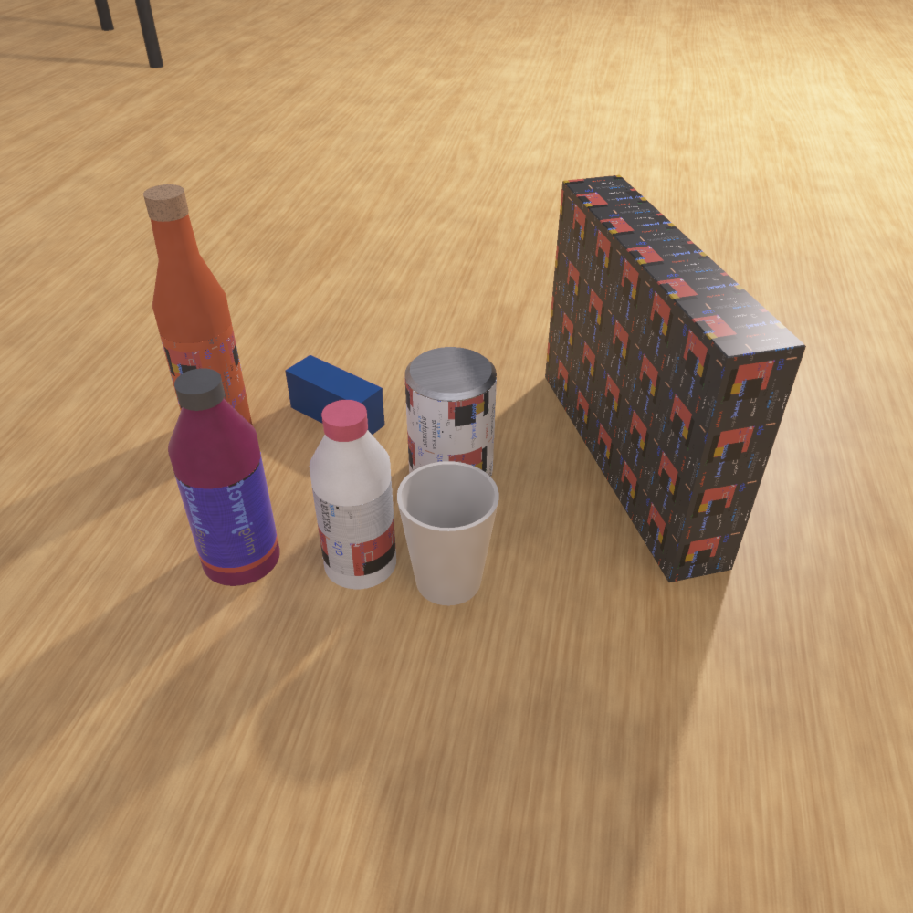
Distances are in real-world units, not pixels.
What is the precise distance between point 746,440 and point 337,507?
0.922 ft

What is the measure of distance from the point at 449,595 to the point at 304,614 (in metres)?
0.108

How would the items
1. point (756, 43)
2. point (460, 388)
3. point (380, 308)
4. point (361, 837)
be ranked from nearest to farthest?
point (361, 837), point (460, 388), point (380, 308), point (756, 43)

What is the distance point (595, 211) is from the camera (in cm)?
64.9

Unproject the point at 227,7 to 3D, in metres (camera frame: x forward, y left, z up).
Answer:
(2.129, 0.602, 1.182)

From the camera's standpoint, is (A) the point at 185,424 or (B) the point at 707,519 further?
(B) the point at 707,519

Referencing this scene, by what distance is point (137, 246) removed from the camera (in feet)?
3.478

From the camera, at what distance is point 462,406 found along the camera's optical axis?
62.8cm

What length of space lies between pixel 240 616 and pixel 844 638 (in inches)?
17.30

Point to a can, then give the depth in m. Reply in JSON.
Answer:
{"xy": [451, 408], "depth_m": 0.628}

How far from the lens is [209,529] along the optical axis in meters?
0.579

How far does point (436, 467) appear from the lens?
1.937 feet

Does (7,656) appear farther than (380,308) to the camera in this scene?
No

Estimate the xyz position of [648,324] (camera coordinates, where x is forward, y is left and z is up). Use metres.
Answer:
(0.583, -0.139, 0.095)

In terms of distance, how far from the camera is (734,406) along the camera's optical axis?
516mm

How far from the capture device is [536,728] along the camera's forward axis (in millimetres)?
527

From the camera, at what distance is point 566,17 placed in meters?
2.053

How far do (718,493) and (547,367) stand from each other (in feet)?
0.958

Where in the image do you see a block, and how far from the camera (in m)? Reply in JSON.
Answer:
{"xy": [330, 386], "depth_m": 0.743}
